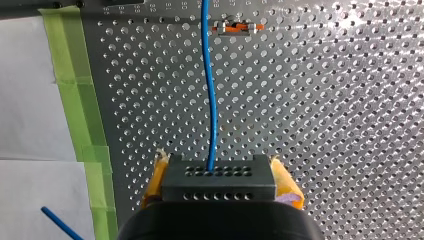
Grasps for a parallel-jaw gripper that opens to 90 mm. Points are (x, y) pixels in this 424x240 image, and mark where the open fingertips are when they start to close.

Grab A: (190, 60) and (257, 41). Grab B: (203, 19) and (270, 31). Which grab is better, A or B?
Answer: B

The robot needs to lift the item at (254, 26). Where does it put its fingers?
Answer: [[236, 47], [238, 8]]

